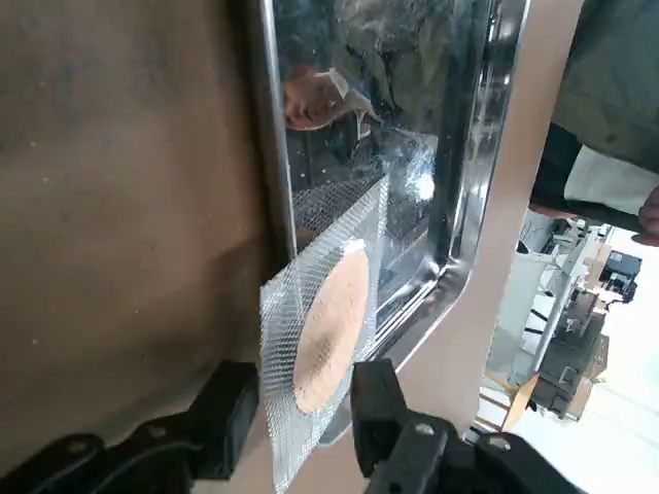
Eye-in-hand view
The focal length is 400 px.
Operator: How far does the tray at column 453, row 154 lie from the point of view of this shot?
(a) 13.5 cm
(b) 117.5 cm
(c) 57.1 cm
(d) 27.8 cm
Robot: d
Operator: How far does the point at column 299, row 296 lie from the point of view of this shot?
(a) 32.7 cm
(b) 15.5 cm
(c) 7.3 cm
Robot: b
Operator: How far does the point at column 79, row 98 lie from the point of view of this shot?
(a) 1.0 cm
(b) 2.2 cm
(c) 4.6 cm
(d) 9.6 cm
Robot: d
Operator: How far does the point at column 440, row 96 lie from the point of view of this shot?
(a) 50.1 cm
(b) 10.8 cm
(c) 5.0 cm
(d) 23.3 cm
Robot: d
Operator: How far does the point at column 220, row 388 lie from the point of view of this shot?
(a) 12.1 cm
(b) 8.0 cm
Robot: a
